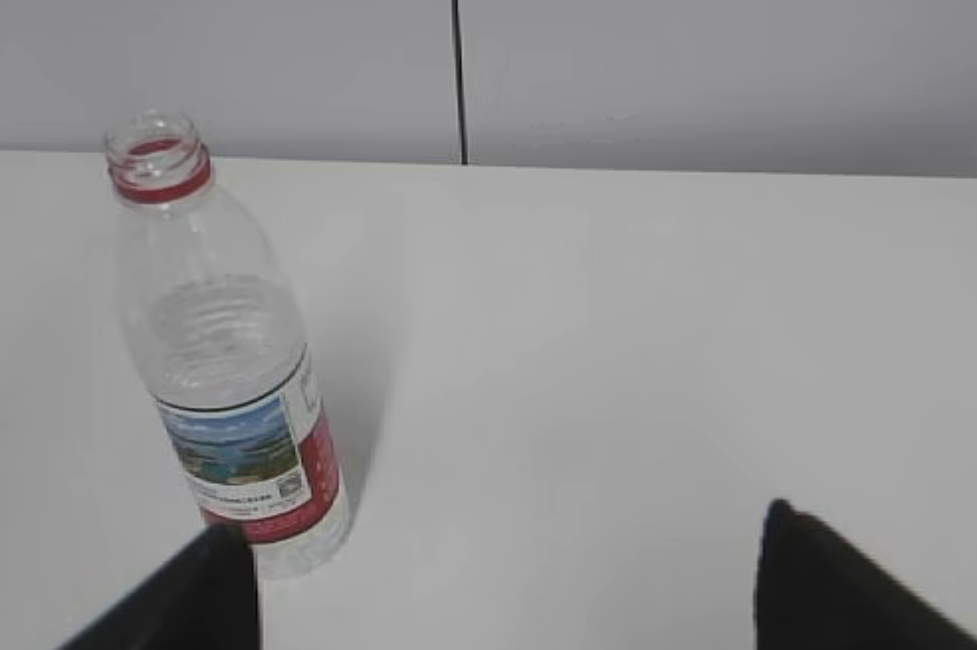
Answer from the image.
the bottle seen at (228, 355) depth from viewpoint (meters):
0.35
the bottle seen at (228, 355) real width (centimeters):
6
